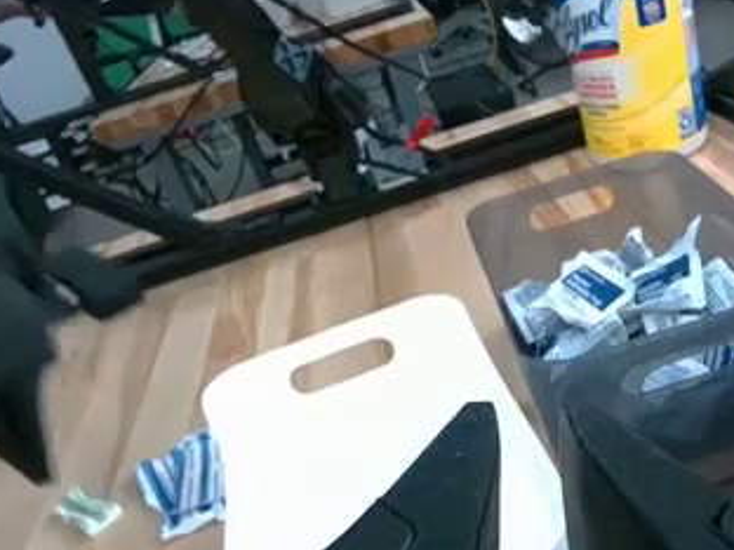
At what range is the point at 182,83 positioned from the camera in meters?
1.872

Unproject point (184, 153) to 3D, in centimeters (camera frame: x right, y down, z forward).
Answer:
(-41.9, -28.2, 188.9)

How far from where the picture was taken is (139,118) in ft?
5.916

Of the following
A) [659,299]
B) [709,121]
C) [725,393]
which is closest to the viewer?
[725,393]

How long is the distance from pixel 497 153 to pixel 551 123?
0.072 metres

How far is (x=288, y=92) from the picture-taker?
2.227ft

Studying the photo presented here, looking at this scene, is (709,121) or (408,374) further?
(709,121)

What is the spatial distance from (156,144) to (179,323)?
49.58 inches

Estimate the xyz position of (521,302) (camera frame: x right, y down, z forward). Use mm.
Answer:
(98, 17, 476)

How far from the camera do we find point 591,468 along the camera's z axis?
8.4 centimetres

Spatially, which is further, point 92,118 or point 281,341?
point 92,118

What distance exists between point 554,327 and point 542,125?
394mm

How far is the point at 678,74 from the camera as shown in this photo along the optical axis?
608mm

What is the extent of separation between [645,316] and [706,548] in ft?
1.181

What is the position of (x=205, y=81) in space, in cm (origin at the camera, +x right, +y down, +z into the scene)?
(-35.6, -43.8, 182.3)

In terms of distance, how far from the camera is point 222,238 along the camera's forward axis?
77.2 cm

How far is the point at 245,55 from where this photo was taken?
25.88 inches

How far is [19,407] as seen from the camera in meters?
0.408

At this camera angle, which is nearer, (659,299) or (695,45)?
(659,299)

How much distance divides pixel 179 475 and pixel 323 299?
0.204m

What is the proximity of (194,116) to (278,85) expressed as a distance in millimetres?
1201

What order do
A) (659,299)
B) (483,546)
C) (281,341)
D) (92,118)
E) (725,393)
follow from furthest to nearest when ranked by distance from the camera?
(92,118)
(281,341)
(659,299)
(725,393)
(483,546)

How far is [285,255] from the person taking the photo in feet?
2.440
